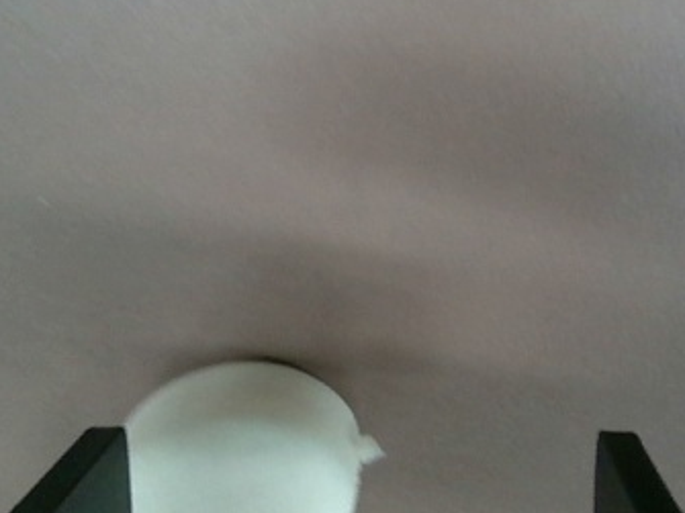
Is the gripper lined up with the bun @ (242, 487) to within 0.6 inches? No
